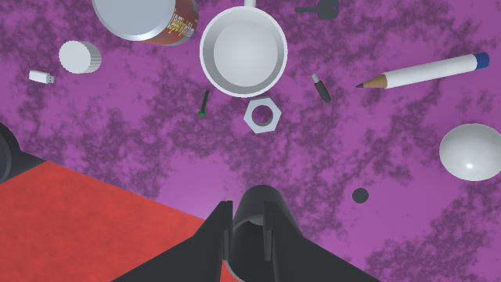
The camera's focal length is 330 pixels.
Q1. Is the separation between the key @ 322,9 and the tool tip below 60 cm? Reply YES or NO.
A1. YES

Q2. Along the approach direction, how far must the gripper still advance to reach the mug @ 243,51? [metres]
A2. around 0.279 m

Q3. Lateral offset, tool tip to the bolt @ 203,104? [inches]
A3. left 2.1 in

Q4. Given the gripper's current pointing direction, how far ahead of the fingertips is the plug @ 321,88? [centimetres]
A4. around 27.0 cm

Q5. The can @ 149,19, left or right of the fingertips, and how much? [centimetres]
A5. left 7.7 cm

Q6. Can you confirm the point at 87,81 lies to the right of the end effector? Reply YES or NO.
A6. NO

